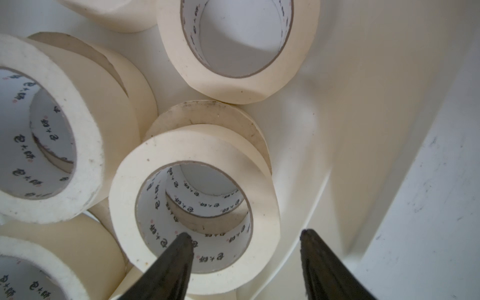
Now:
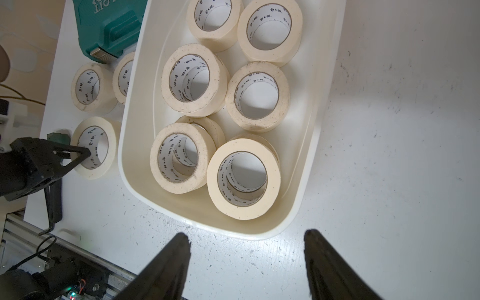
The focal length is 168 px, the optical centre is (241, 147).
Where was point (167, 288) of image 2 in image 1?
on the gripper
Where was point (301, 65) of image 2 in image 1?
[300, 106]
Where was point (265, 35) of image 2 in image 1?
[239, 19]
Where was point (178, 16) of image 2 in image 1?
out of view
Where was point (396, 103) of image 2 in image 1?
[424, 198]
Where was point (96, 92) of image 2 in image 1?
out of view
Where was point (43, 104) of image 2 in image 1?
out of view
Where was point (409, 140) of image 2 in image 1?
[421, 247]
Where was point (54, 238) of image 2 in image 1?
out of view
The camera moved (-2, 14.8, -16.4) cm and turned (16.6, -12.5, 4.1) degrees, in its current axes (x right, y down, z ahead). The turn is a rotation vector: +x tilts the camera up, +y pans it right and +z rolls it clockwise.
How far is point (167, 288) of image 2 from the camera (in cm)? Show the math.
Same point in image 1: it moves with the camera, so can't triangulate
Estimated depth ~ 7.3 cm
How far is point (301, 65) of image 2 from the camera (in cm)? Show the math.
Same point in image 1: (300, 106)
Lens distortion: small, but non-square pixels can throw off triangulation
Estimated depth ~ 31.8 cm
